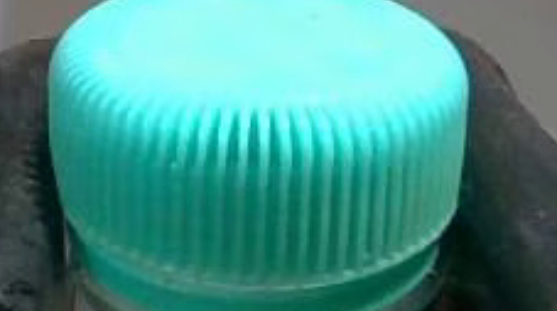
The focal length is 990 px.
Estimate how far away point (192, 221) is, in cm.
6.2
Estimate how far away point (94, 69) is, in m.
0.068
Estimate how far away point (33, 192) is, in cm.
6.8
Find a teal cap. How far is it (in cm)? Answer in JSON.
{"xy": [256, 135], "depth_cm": 6.1}
